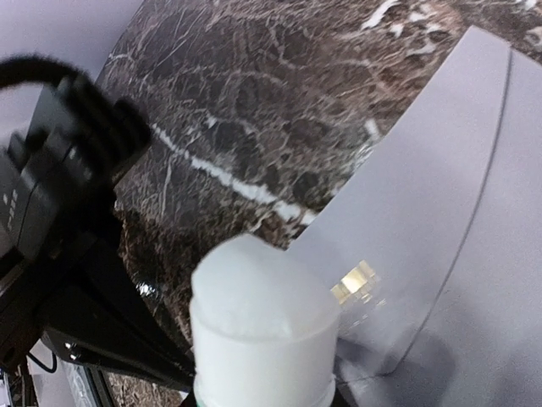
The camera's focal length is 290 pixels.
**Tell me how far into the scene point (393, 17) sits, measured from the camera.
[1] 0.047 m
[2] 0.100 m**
[2] 0.100 m

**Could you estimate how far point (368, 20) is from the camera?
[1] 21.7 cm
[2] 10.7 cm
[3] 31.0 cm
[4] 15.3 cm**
[2] 10.7 cm

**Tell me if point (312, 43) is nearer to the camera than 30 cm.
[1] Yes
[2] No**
[1] Yes

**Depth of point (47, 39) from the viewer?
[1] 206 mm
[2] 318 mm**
[2] 318 mm

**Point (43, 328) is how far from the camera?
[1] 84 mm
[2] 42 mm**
[1] 84 mm

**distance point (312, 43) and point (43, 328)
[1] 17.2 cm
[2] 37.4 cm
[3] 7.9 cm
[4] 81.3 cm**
[1] 17.2 cm

